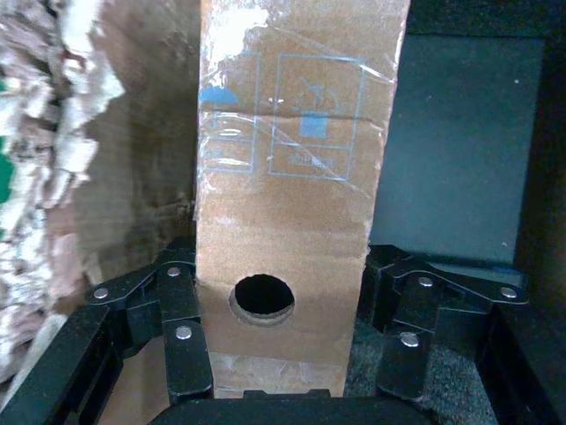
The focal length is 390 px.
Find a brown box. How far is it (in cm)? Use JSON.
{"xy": [300, 57], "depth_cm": 10.5}
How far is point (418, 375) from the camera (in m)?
0.08
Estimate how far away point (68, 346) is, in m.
0.09
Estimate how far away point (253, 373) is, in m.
0.13
